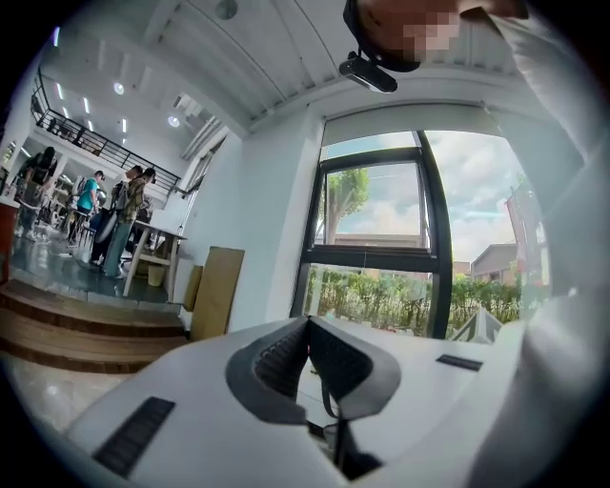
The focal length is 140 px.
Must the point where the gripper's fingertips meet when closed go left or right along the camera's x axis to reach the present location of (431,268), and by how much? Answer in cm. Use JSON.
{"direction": "right", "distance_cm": 70.0}

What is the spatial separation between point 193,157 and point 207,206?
214.68 inches

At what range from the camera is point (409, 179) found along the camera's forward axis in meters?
0.870

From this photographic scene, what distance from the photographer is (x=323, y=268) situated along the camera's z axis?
3.669 ft

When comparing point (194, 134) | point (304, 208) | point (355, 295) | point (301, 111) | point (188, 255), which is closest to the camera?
point (355, 295)

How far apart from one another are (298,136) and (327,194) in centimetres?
58.9

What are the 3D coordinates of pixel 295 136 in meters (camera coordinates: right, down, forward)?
(-0.083, -0.987, 1.126)

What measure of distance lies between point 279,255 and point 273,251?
0.176 ft

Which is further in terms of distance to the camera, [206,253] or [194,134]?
[194,134]

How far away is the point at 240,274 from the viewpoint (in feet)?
3.249

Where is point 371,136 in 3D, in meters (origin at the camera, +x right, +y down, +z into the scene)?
(0.600, -0.988, 1.059)

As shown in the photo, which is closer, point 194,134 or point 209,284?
point 209,284

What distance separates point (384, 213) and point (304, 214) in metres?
0.583

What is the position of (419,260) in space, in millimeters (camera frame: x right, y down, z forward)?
(653, 88, 693)

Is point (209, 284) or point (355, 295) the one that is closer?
point (355, 295)

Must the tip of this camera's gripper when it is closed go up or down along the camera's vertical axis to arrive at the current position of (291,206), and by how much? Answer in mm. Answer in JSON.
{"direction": "up", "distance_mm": 314}

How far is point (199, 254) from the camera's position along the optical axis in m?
1.488

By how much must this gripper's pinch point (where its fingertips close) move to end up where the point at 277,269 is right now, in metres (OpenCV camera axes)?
(-0.173, 0.092, 0.745)

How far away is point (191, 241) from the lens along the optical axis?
1.769 m

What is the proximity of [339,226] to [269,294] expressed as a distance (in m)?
0.698

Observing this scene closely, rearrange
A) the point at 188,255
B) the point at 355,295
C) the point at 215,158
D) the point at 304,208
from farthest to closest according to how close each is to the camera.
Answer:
the point at 215,158, the point at 188,255, the point at 304,208, the point at 355,295

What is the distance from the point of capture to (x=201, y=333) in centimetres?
100.2

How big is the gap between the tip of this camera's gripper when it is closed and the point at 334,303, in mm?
998

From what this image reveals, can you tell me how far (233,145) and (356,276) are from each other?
273.2 centimetres

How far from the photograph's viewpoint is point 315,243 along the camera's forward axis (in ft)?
3.624

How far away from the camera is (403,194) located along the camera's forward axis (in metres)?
0.874

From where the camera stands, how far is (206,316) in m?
1.037
